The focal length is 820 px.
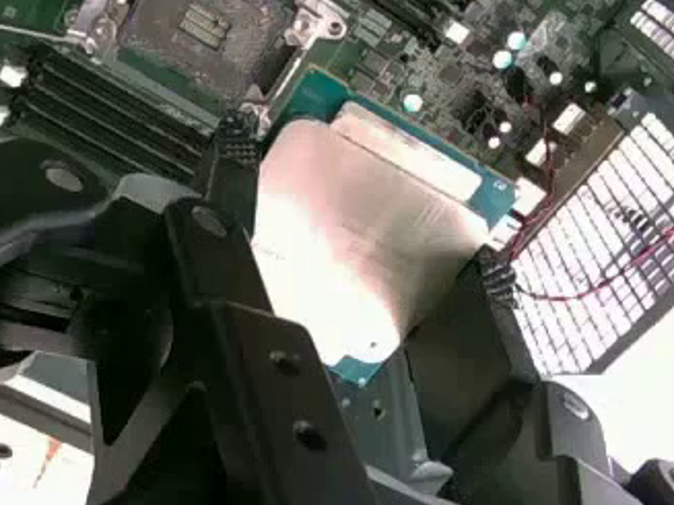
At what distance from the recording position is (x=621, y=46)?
15.16 inches

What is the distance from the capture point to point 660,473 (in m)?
0.109

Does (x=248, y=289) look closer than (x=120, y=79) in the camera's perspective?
Yes

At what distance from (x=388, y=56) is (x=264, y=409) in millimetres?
319

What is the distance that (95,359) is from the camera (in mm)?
106

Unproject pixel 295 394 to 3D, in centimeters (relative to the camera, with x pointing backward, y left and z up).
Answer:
(-8.2, 0.4, -1.4)

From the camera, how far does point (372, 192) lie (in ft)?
0.467

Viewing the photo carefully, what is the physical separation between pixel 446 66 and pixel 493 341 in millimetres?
273

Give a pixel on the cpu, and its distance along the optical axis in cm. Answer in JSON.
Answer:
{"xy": [359, 240], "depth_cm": 14.8}

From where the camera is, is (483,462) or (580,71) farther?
(580,71)

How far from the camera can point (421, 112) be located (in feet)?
1.313

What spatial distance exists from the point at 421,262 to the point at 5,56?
0.281 meters

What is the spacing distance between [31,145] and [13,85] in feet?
0.944

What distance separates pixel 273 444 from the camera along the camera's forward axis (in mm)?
73

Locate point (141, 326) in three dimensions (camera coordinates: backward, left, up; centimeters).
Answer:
(-10.5, 2.5, -1.0)

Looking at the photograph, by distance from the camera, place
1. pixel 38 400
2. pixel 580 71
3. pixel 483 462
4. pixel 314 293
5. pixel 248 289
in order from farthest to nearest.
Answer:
pixel 580 71 > pixel 38 400 > pixel 314 293 > pixel 483 462 > pixel 248 289

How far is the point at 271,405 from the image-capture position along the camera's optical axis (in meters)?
0.078

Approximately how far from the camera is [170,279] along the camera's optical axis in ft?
0.328
